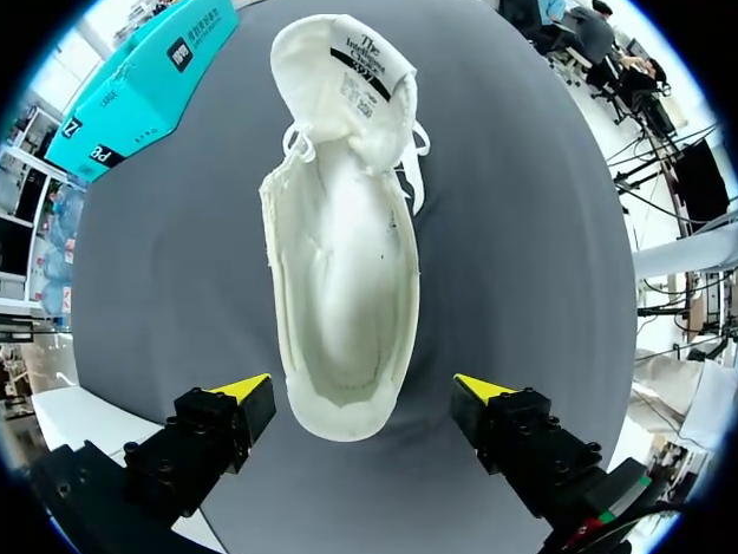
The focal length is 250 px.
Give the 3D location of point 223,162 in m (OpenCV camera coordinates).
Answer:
(-0.161, -0.130, 0.224)

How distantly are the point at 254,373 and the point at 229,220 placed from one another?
0.15 metres

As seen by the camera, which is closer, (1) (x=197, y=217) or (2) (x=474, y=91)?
(1) (x=197, y=217)

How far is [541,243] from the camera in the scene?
216 mm

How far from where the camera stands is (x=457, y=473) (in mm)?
187

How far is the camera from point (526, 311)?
8.16 inches

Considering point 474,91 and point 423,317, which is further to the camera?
point 474,91

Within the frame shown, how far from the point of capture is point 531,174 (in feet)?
0.74

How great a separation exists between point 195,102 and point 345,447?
49.4 cm

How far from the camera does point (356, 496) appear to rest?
18.3 cm

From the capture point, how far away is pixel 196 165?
224 millimetres

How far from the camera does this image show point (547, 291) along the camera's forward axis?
21.0cm

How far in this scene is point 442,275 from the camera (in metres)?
0.21

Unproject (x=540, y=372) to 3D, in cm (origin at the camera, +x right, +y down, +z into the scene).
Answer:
(17.8, 9.7, 20.0)

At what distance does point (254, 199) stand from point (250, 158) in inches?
2.06

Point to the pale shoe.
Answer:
(344, 267)

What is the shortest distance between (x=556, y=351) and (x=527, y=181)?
189 millimetres
